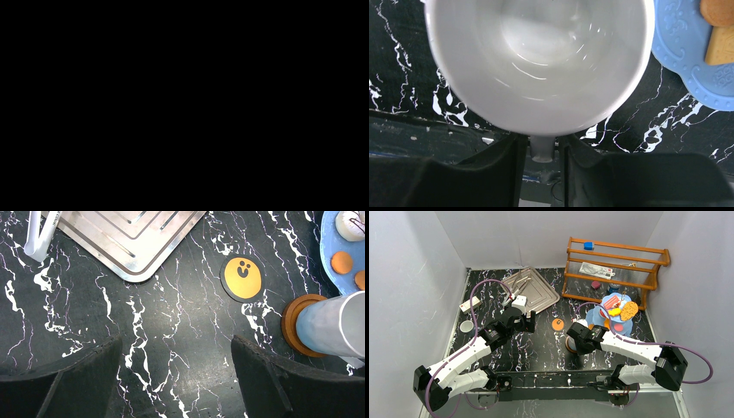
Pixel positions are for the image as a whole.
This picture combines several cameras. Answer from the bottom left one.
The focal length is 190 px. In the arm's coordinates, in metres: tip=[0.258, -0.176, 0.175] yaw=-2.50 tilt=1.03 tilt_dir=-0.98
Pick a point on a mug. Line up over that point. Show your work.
Mug: pixel (331, 324)
Going straight down, the gripper lands at: (169, 341)
Error right in the image ≈ 0.209 m
Error up in the image ≈ 0.020 m
Image right, in the arm's axes = (cos(yaw), sin(yaw)) = (cos(-2.50), sin(-2.50)) = (-0.801, -0.598)
Image up, in the arm's axes = (-sin(yaw), cos(yaw)) = (0.598, -0.801)
Move = error right × image right + error up × image up = 0.209 × (-0.801, -0.598) + 0.020 × (0.598, -0.801) = (-0.155, -0.141) m
Goal = tip + move = (0.258, -0.176) + (-0.155, -0.141) = (0.103, -0.317) m
Distance to move = √((-0.155)² + (-0.141)²) = 0.210 m
Lined up before moving (within 0.02 m)? 0.210 ≥ 0.02, so no
